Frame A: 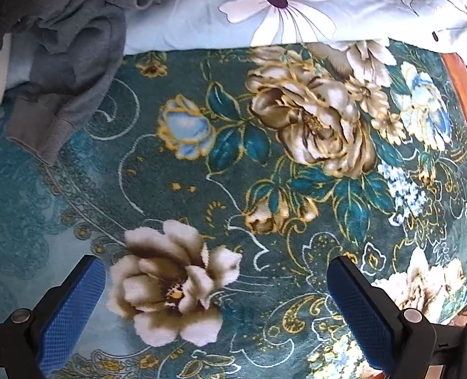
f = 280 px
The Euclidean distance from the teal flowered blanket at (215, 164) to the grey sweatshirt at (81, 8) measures 10.3 inches.
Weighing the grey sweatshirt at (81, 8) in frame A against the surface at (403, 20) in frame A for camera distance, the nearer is the grey sweatshirt at (81, 8) in frame A.
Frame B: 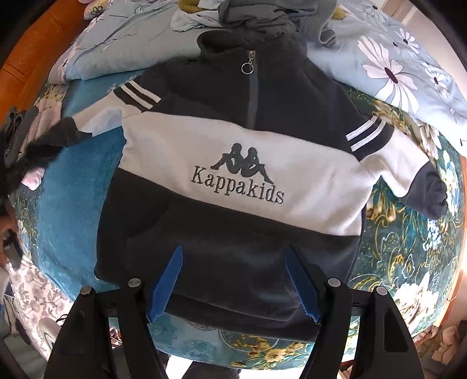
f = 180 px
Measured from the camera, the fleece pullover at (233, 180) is 9.5 inches away.
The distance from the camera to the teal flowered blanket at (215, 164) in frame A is 13.4 inches.
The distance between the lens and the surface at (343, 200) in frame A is 14.8 inches.
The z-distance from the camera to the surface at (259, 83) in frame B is 8.9 inches.
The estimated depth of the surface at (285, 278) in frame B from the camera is 8.3 inches.
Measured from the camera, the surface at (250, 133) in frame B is 9.4 inches away.
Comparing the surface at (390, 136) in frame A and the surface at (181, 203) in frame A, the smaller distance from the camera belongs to the surface at (181, 203) in frame A.
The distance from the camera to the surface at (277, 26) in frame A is 13.6 inches.
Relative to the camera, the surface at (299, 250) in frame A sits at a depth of 13.9 inches.
